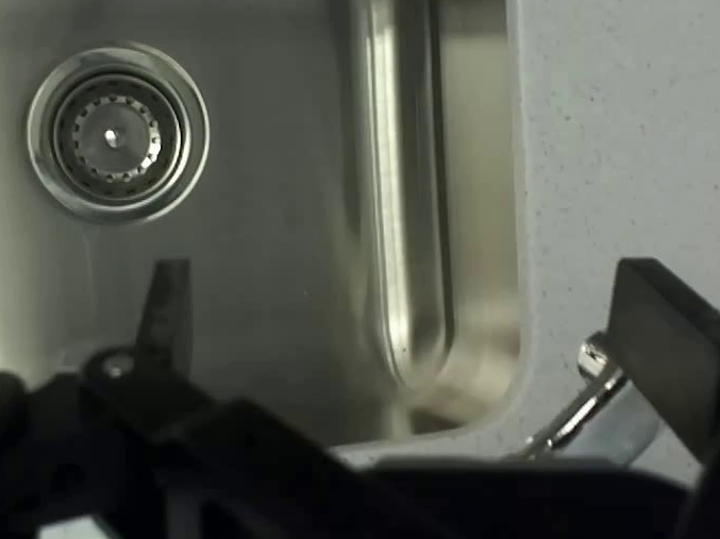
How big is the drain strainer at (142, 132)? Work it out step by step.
True span ≈ 11.5 cm
Opposite edges: (28, 132), (206, 132)
Apparent span = 206 - 28 = 178 px
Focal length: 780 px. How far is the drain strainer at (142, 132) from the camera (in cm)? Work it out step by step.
Depth = focal length · true span / apparent span = 780 · 11.5 / 178 = 50.4 cm
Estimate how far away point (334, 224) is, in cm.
52.7
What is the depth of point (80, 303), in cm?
50.1
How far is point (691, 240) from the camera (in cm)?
41.3
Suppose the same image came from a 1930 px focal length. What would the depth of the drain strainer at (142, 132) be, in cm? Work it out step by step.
Depth = focal length · true span / apparent span = 1930 · 11.5 / 178 = 124.7 cm
